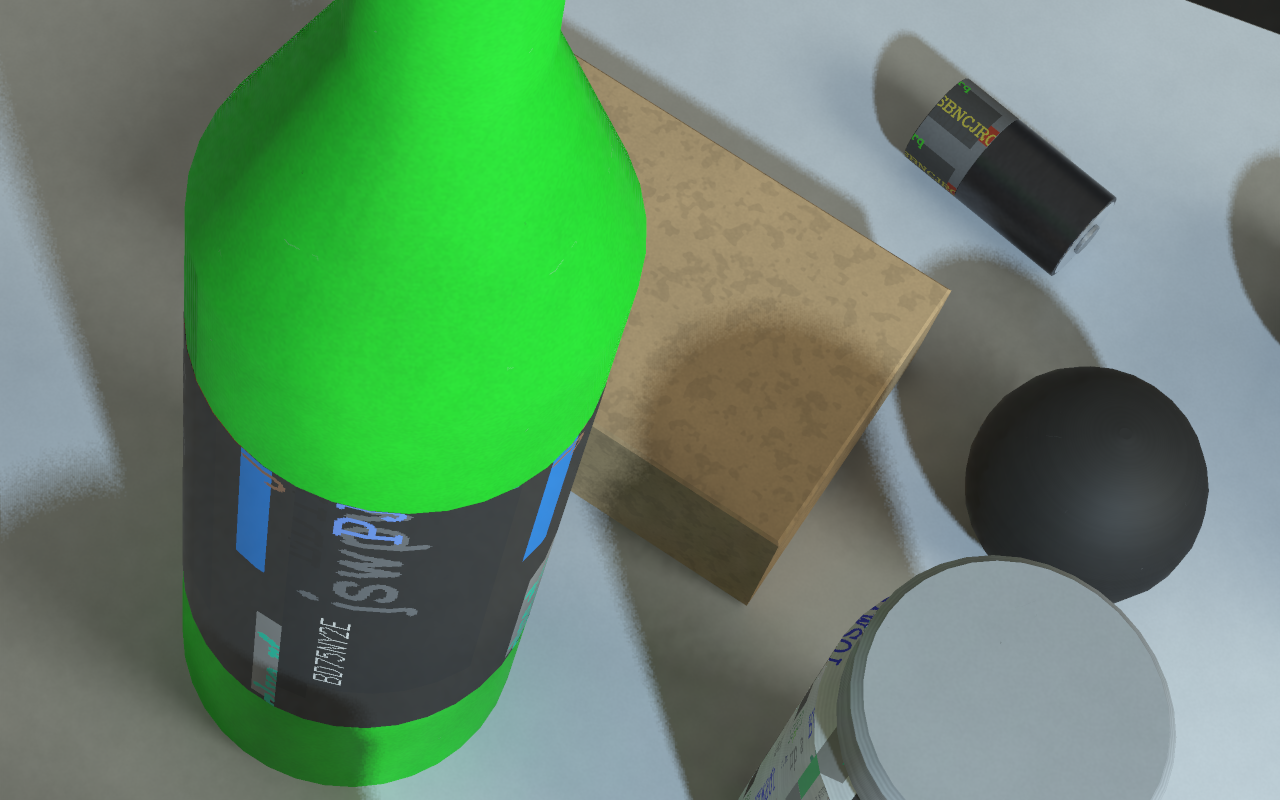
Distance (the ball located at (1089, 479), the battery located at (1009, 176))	103 millimetres
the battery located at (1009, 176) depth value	631 millimetres
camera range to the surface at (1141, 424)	566 millimetres
